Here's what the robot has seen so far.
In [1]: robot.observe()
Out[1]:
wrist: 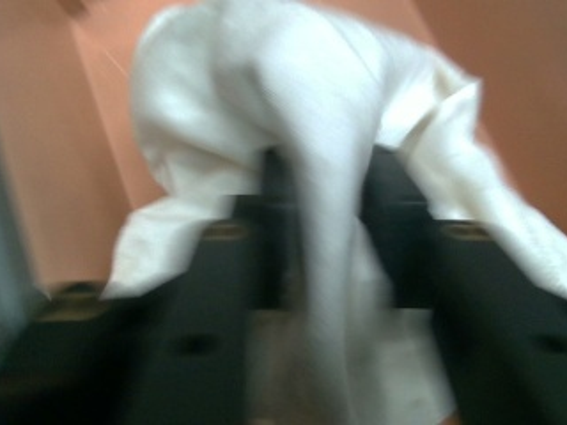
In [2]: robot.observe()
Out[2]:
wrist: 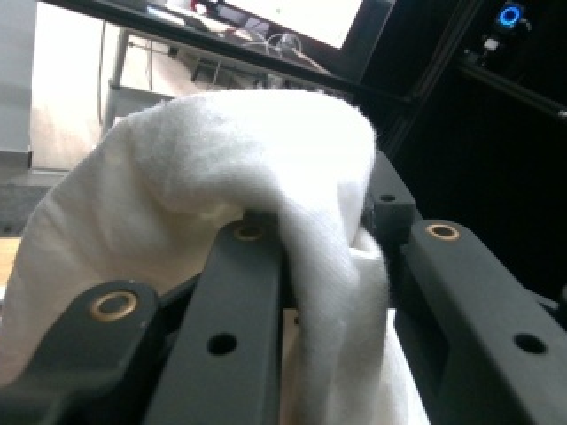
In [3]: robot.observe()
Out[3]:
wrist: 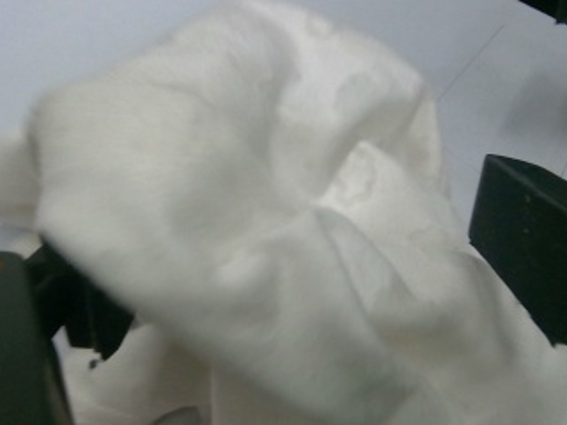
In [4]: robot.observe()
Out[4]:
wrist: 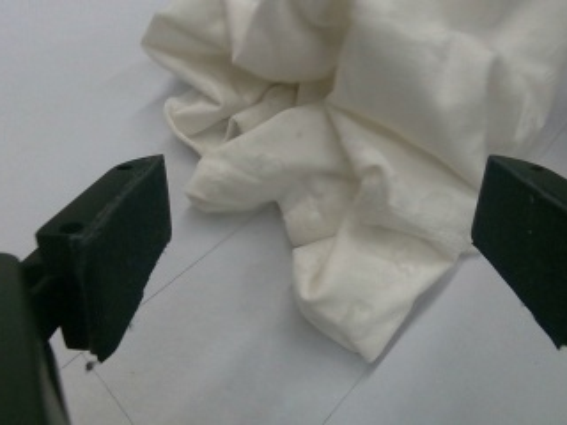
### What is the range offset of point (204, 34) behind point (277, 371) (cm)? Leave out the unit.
4.2

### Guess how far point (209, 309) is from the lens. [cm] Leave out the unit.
17.9

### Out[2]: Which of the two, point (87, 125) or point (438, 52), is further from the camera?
point (87, 125)

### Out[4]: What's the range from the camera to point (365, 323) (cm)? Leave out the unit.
16.4

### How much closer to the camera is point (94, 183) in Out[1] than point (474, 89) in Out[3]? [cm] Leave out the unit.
12.4

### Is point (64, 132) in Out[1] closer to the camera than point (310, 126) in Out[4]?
Yes

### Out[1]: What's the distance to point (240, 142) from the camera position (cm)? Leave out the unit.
10.1

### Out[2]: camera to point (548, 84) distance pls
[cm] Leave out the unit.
118.9

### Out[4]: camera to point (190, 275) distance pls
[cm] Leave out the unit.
18.7

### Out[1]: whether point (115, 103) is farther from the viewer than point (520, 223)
Yes

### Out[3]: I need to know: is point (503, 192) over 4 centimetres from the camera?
Yes

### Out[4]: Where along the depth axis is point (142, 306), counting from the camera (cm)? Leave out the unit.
17.7

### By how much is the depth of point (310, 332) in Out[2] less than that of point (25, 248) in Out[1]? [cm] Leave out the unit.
2.3

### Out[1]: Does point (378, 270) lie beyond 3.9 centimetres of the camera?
Yes

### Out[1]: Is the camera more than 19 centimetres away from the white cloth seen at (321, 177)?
No

